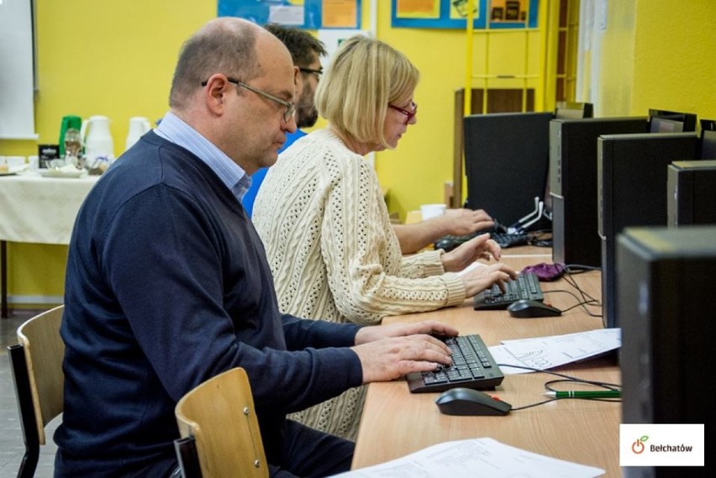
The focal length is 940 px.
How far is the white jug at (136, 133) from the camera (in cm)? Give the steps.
Endpoints: (125, 147), (150, 124)
True size ≈ 19.1 cm
Apparent size = √((150 - 125)² + (147 - 124)²) = 34 px
Distance = focal length × true size / apparent size = 940 × 19.1 / 34 = 528.1 cm
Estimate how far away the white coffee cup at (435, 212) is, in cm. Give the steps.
Endpoints: (420, 212), (447, 208)
True size ≈ 11.5 cm
Apparent size = √((447 - 420)² + (212 - 208)²) = 27 px
Distance = focal length × true size / apparent size = 940 × 11.5 / 27 = 400.4 cm
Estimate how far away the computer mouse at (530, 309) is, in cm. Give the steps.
Endpoints: (507, 310), (561, 310)
True size ≈ 12.1 cm
Apparent size = 561 - 507 = 54 px
Distance = focal length × true size / apparent size = 940 × 12.1 / 54 = 210.6 cm
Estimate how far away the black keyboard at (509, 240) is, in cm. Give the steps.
Endpoints: (492, 238), (528, 238)
True size ≈ 12.5 cm
Apparent size = 528 - 492 = 36 px
Distance = focal length × true size / apparent size = 940 × 12.5 / 36 = 326.4 cm
